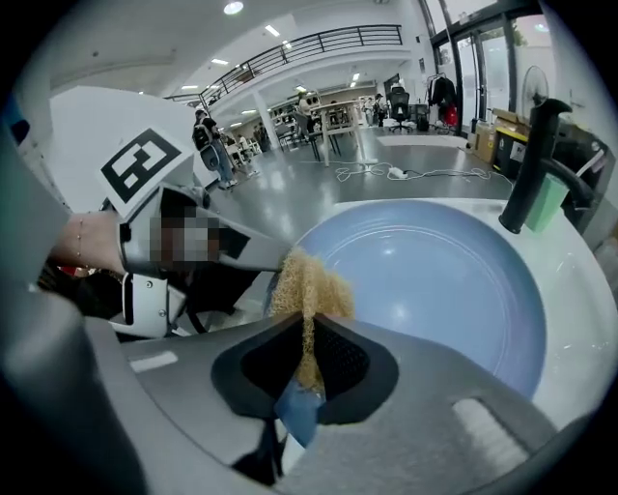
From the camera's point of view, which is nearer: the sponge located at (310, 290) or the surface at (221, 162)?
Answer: the sponge located at (310, 290)
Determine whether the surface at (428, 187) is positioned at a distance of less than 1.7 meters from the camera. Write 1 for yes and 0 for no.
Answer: 1
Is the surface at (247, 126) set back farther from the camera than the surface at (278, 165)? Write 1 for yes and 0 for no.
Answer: 1
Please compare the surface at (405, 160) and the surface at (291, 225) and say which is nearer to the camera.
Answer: the surface at (291, 225)
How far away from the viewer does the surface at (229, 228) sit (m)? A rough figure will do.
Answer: 0.1 meters
